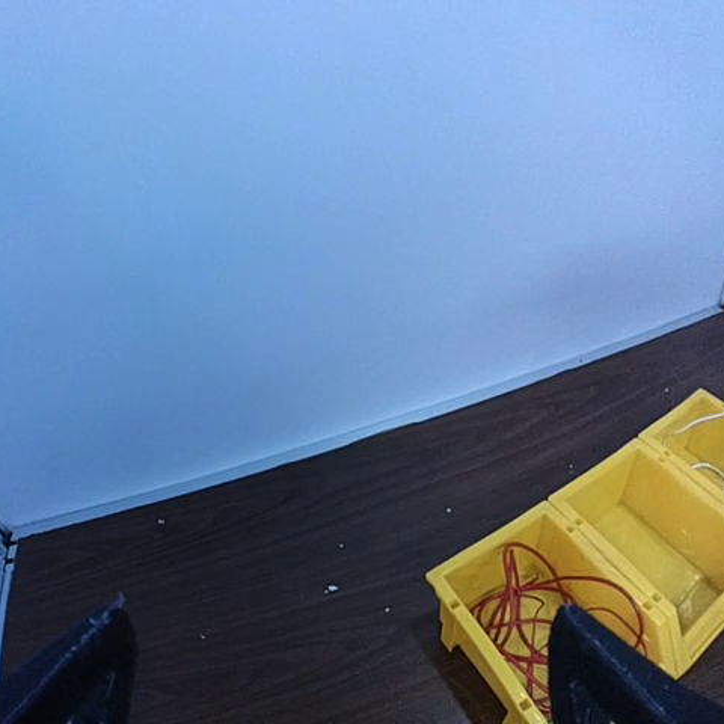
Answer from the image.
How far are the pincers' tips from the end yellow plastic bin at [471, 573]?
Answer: Approx. 30.3 centimetres
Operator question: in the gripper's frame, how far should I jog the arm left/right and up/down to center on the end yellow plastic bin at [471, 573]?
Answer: Right 10.1 centimetres / down 19.9 centimetres
